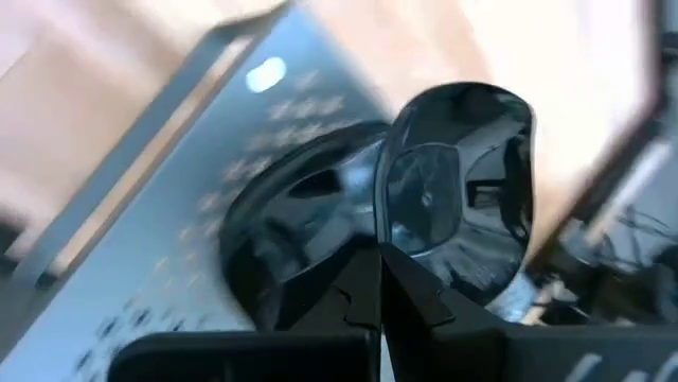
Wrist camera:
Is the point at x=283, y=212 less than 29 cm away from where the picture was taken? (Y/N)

Y.

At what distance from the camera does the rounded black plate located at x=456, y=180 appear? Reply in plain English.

About 14.3 cm.

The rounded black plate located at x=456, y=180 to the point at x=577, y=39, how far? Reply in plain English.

Somewhere around 47.6 cm.

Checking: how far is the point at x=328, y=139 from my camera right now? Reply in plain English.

Estimated at 14.8 cm.

